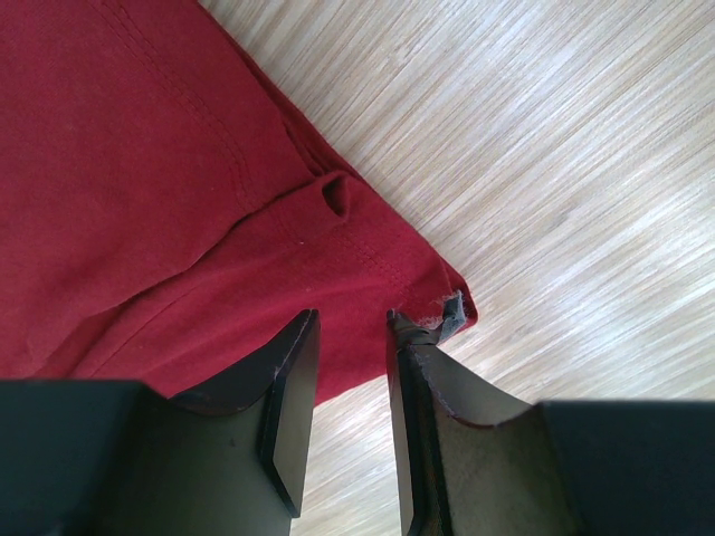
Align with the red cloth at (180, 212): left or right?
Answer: left
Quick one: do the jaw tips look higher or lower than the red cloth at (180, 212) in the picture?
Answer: lower
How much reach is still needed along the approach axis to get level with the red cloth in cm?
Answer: 3.7 cm
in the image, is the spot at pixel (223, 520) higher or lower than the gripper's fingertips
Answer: lower
